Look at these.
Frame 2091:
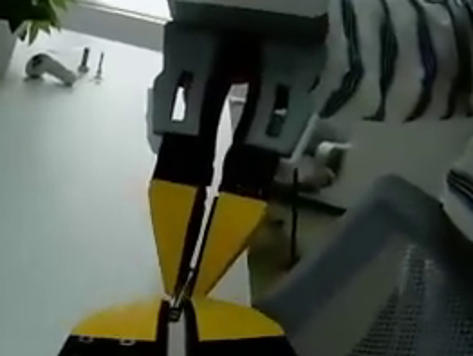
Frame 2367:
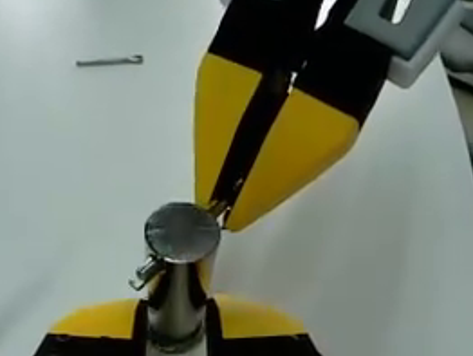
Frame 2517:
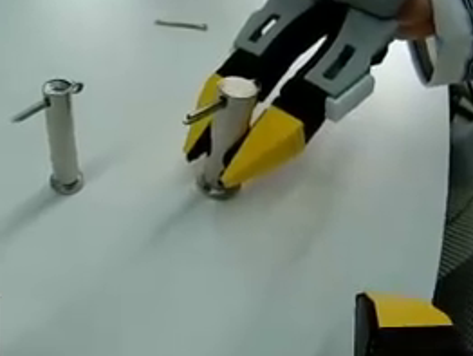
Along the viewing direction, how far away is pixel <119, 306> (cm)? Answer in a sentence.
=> The depth of pixel <119, 306> is 15.5 centimeters.
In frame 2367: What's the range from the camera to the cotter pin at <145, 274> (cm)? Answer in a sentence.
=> The depth of the cotter pin at <145, 274> is 8.9 centimeters.
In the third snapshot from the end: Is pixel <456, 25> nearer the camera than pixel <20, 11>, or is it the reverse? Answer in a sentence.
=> Looking at pixel <456, 25> and pixel <20, 11>, what sits nearer the lens is pixel <456, 25>.
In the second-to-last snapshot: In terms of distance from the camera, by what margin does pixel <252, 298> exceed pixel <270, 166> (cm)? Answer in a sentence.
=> The depth of pixel <252, 298> exceeds that of pixel <270, 166> by 4.8 centimeters.
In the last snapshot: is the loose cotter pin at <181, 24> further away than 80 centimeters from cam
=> no
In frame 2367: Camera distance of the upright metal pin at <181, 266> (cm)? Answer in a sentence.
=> The distance from the camera to the upright metal pin at <181, 266> is 8.9 centimeters.
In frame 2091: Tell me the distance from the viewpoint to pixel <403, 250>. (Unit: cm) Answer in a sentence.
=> The camera is separated from pixel <403, 250> by 25.3 centimeters.
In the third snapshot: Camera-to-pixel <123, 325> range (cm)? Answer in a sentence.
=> The camera sees pixel <123, 325> at a depth of 14.9 centimeters.
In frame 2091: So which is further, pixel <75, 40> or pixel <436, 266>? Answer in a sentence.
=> Of pixel <75, 40> and pixel <436, 266>, the one with the larger depth is pixel <75, 40>.
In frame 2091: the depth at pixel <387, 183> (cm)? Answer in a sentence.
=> Pixel <387, 183> appears at a camera distance of 27.6 centimeters.
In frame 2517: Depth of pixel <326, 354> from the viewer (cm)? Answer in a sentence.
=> From where the picture was taken, pixel <326, 354> is about 16.1 centimeters away.
